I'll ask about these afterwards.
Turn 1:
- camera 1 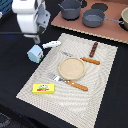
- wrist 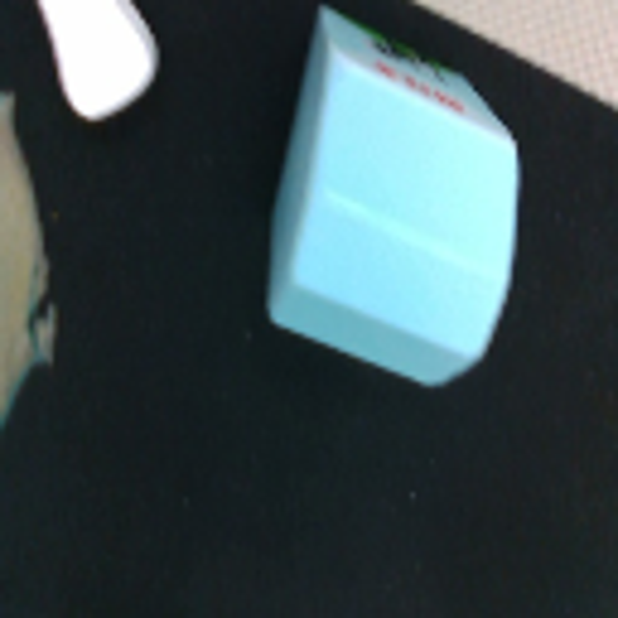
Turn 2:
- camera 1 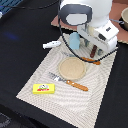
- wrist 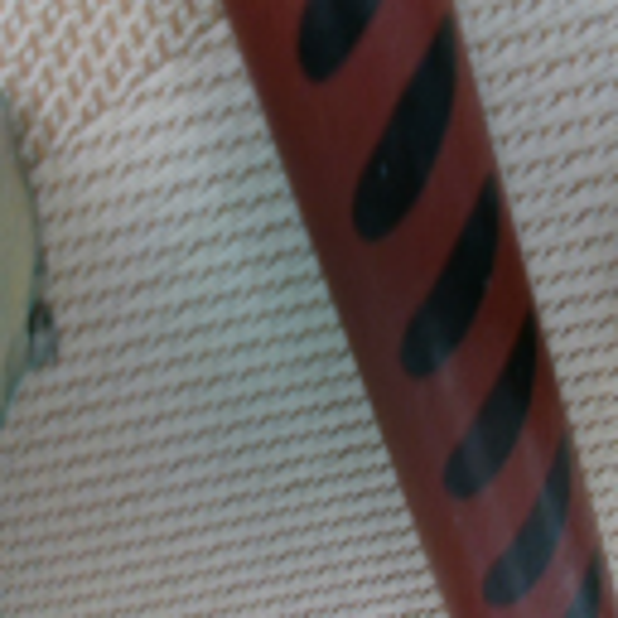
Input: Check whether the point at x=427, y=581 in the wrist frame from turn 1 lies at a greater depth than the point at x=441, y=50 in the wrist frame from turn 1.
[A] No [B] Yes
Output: B
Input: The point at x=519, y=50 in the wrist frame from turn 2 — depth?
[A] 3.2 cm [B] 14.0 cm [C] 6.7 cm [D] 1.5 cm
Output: C
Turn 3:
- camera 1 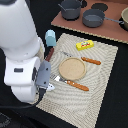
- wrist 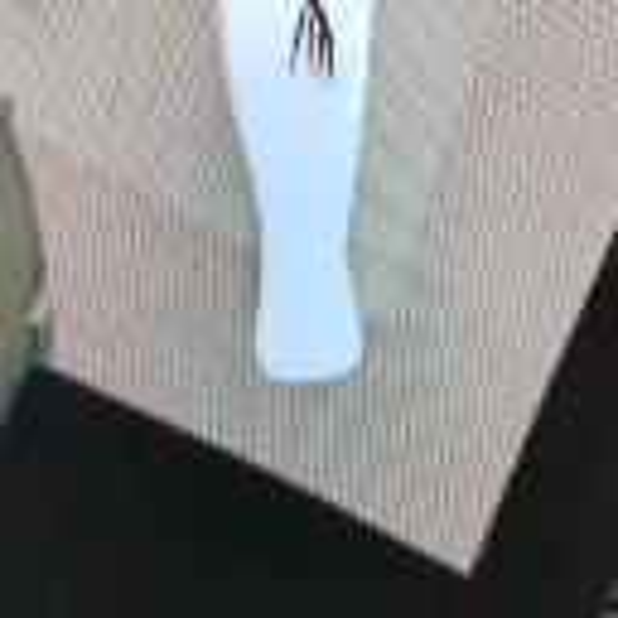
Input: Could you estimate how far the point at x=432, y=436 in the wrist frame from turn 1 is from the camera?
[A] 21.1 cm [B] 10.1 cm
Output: A
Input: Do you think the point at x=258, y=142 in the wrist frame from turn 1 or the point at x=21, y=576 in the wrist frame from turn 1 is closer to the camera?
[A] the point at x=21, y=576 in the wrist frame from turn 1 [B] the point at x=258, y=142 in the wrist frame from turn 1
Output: B
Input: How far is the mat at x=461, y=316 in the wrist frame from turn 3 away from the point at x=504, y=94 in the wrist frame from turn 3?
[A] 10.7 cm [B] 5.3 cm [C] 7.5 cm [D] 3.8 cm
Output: D
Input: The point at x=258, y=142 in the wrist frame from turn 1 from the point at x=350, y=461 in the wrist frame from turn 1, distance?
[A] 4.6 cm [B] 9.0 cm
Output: B
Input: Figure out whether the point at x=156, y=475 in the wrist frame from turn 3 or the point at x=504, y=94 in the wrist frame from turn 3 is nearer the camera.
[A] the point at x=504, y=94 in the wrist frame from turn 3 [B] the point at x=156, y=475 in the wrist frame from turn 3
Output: A
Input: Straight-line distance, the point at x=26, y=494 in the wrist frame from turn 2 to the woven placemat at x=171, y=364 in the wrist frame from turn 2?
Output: 2.4 cm
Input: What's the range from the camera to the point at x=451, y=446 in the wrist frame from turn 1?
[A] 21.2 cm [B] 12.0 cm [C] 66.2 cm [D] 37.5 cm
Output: A
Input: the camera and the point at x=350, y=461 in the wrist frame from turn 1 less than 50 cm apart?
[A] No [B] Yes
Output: B
